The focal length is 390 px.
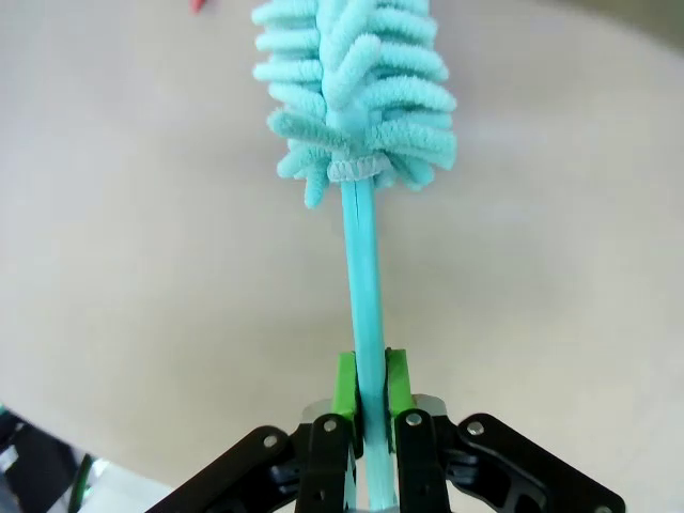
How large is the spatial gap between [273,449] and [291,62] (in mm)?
119

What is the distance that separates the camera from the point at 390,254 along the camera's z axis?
22.0 cm

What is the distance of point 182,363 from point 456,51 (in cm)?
26.8

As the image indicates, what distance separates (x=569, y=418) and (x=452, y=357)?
0.109 metres

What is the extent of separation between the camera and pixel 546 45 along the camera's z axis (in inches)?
7.04

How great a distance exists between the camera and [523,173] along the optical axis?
0.656ft

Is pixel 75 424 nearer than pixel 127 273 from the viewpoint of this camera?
No

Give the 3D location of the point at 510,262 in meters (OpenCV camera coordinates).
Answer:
(0.095, 0.000, 0.213)

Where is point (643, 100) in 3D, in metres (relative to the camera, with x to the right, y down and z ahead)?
(0.187, -0.102, 0.177)

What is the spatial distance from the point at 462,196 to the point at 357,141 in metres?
0.111

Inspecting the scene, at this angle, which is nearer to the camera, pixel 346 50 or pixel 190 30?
pixel 346 50

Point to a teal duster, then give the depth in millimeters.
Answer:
(358, 96), 113 millimeters

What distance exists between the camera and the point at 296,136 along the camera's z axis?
112mm

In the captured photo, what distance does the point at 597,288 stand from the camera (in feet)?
0.689

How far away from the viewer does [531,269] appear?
0.213 m

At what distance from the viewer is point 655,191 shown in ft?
0.624

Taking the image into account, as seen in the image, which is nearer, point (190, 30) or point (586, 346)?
point (190, 30)

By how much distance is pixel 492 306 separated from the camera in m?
0.221
